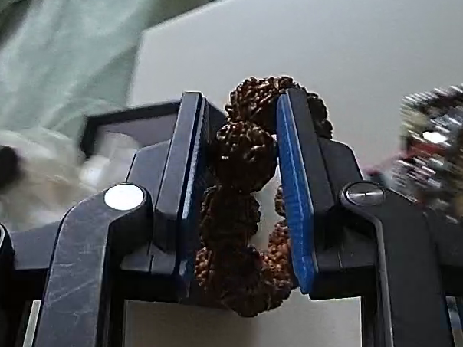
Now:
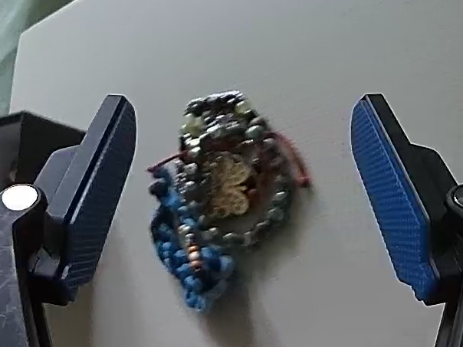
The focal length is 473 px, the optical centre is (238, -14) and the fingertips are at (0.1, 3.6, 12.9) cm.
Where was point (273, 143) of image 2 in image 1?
out of view
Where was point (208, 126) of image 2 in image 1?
[439, 120]
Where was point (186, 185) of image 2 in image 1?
[426, 182]
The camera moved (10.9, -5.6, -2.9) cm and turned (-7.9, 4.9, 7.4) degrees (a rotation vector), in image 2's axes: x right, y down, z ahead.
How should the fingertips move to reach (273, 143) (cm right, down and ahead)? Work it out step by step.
Same point in image 1: out of view, so can't triangulate
Estimated depth ≈ 23.4 cm
Right of the camera ≈ 1.8 cm
Down from the camera ≈ 8.1 cm
Offset = (right, down, depth) - fingertips = (1.8, 8.1, 23.4) - (0.1, 3.6, 12.9) = (1.7, 4.5, 10.5) cm
Would the fingertips close on that exact spot? no
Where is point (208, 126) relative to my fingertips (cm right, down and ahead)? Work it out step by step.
Same point in image 1: (439, 120)
Lens distortion: too large to triangulate
Estimated depth ≈ 26.6 cm
Right of the camera ≈ -1.7 cm
Down from the camera ≈ 8.1 cm
Offset = (right, down, depth) - fingertips = (-1.7, 8.1, 26.6) - (0.1, 3.6, 12.9) = (-1.8, 4.5, 13.7) cm
Would the fingertips close on that exact spot? no
